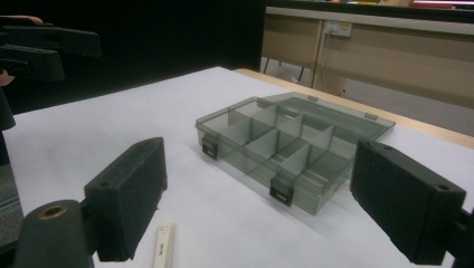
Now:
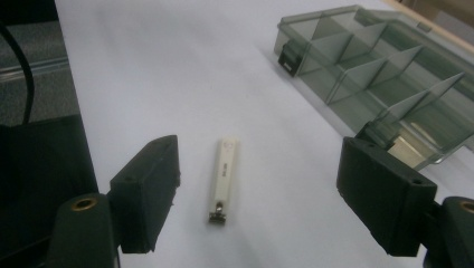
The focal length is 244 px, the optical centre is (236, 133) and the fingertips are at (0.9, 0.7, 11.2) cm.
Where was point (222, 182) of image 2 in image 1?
[159, 260]
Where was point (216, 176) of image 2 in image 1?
[154, 256]
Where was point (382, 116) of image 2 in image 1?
[279, 172]
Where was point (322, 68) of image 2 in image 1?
[233, 149]
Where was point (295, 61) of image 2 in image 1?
[213, 148]
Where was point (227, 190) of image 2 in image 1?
[164, 266]
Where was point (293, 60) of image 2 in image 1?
[211, 148]
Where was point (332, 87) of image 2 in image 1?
[243, 161]
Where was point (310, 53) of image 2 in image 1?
[221, 140]
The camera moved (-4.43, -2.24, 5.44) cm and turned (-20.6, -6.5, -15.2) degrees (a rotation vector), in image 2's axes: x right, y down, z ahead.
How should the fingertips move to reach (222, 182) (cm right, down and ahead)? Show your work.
Same point in image 1: (159, 260)
Lens distortion: small
Without the rotation = (159, 260) rotated by (20.6, 6.5, 15.2) degrees = (178, 144)
Shift in x = 178 - 222 = -44 px
Pixels from centre = 178 - 236 = -58 px
Depth = (focal length * move right - pixels from centre * move ahead) / shift = (244 * (-4.43) - (-58) * 5.44) / (-44) = (-1080.92 - (-315.52)) / (-44) = -765.4 / (-44) = 17.4 cm
Right of the camera = (x - centre x) * depth / focal length = (222 - 236) * 17.4 / 244 = -1.0 cm
Down from the camera = (y - centre y) * depth / focal length = (182 - 133) * 17.4 / 244 = 3.5 cm
Offset = (right, down, depth) - fingertips = (-1.0, 3.5, 17.4) - (0.9, 0.7, 11.2) = (-1.9, 2.8, 6.2) cm
Would the fingertips close on that exact spot? no
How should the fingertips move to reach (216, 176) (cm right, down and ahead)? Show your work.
Same point in image 1: (154, 256)
Lens distortion: small
Without the rotation = (154, 256) rotated by (20.6, 6.5, 15.2) degrees = (175, 139)
Shift in x = 175 - 216 = -41 px
Pixels from centre = 175 - 236 = -61 px
Depth = (focal length * move right - pixels from centre * move ahead) / shift = (244 * (-4.43) - (-61) * 5.44) / (-41) = (-1080.92 - (-331.84)) / (-41) = -749.08 / (-41) = 18.3 cm
Right of the camera = (x - centre x) * depth / focal length = (216 - 236) * 18.3 / 244 = -1.5 cm
Down from the camera = (y - centre y) * depth / focal length = (176 - 133) * 18.3 / 244 = 3.2 cm
Offset = (right, down, depth) - fingertips = (-1.5, 3.2, 18.3) - (0.9, 0.7, 11.2) = (-2.4, 2.5, 7.1) cm
Would the fingertips close on that exact spot? no
